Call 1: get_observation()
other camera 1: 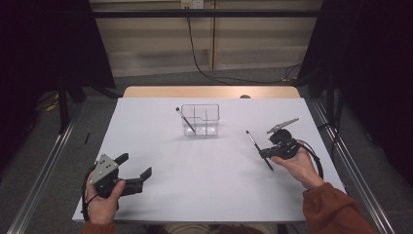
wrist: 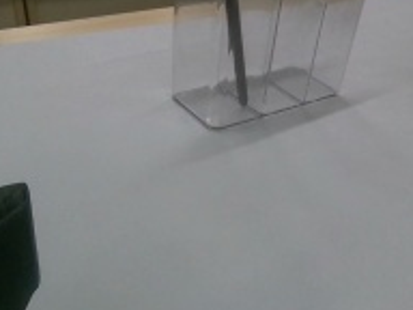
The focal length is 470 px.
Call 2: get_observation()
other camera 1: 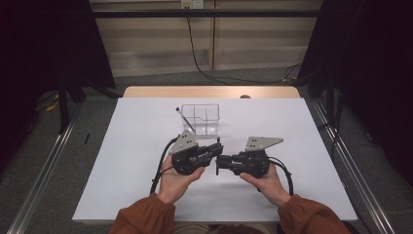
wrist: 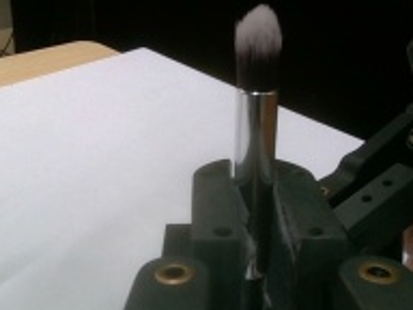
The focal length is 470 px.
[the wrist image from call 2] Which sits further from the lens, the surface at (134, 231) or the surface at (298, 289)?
the surface at (134, 231)
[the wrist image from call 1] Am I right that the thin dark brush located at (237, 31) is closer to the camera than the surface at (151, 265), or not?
no
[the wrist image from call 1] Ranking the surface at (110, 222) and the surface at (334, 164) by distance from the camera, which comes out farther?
the surface at (334, 164)
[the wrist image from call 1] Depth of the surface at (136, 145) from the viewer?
11.8 in
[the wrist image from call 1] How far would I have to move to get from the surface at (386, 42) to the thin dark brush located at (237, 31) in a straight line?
10.5 in
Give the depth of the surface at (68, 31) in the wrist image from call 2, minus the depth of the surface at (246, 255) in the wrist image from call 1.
48.0 in
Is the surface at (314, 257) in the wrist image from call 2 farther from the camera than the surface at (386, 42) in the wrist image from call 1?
no
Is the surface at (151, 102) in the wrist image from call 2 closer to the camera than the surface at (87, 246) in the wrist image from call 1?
no
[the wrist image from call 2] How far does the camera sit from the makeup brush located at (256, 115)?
3.4 in
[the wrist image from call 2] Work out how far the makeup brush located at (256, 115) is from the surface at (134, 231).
9.5 in
